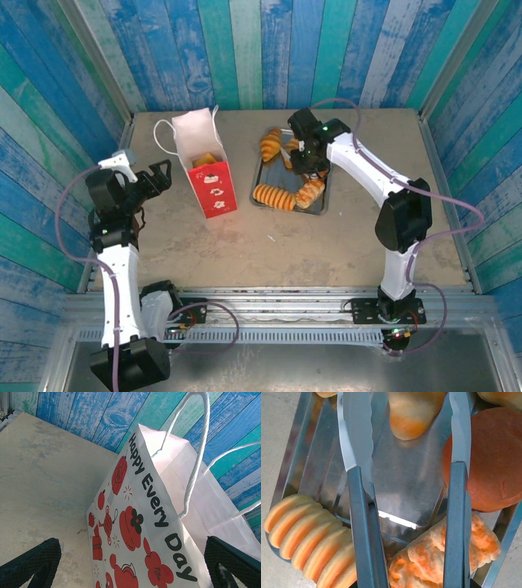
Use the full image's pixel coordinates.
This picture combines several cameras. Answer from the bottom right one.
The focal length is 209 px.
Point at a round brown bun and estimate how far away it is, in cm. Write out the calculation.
Position in the image: (501, 455)
Opposite edges: (504, 507), (510, 408)
Size in pixels = sqrt((510 - 504)^2 + (507 - 408)^2) = 99 px
Actual size: about 8.6 cm
Distance from the camera = focal length * actual size / size in pixels = 209 * 8.6 / 99 = 18.2 cm
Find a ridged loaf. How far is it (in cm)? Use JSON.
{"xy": [310, 546], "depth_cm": 18.8}
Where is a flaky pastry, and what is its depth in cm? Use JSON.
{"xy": [424, 567], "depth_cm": 19.1}
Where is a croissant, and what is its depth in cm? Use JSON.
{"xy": [411, 413], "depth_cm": 19.0}
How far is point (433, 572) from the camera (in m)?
0.19
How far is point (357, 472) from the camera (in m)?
0.09
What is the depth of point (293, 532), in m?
0.19
